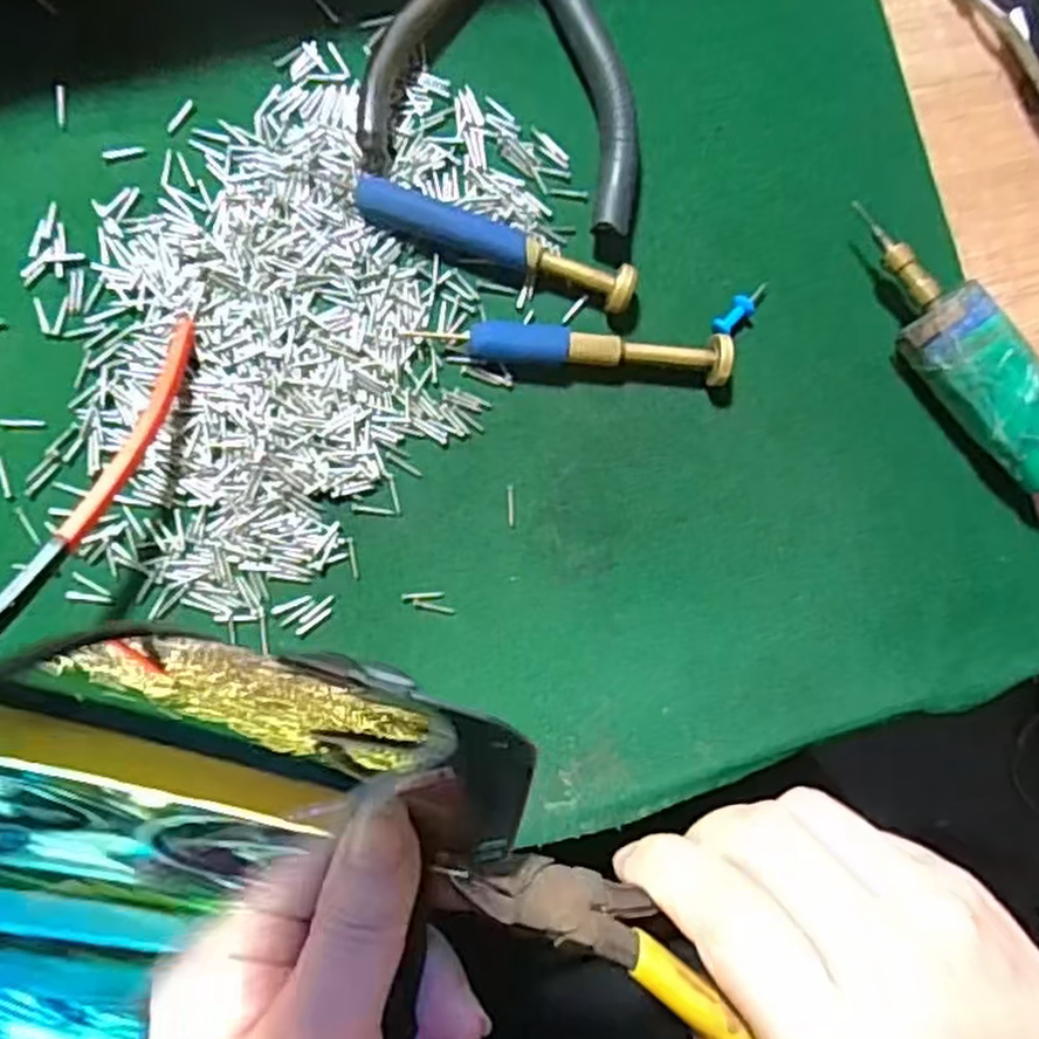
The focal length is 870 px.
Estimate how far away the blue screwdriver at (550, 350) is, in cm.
26.4
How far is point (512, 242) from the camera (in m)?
0.258
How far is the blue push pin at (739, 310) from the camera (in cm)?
27.7
